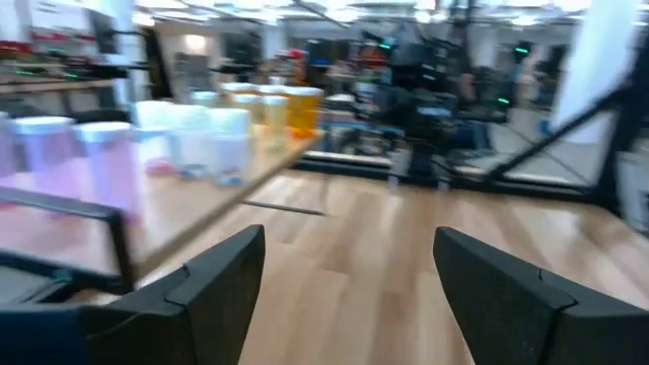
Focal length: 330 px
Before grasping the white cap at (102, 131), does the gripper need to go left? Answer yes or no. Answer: Yes
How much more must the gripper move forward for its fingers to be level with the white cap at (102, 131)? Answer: Along where the gripper points, the separation between its tips and the white cap at (102, 131) is 0.086 metres.
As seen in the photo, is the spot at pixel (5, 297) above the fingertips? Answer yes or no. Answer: No.
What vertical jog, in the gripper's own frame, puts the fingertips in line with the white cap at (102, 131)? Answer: Seen from the wrist camera, the white cap at (102, 131) sits off the gripper axis vertically, at 0.021 metres up.
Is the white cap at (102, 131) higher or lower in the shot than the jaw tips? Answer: In the shot, the white cap at (102, 131) appears higher than the jaw tips.
